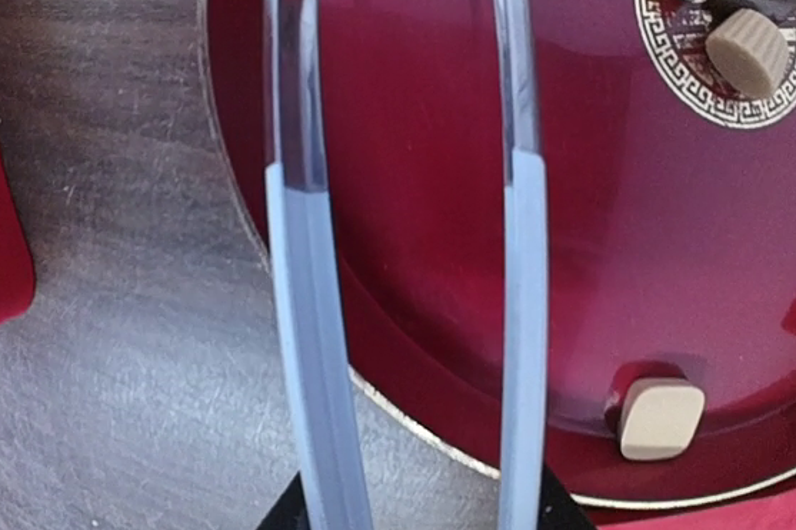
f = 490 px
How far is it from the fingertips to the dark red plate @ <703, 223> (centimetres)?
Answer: approx. 10.5 centimetres
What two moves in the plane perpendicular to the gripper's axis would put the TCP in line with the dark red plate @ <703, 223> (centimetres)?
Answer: right: 8.5 centimetres, up: 3.1 centimetres
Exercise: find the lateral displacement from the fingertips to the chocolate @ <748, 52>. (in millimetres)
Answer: right: 86 millimetres
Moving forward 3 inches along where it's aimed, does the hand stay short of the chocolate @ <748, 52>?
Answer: no
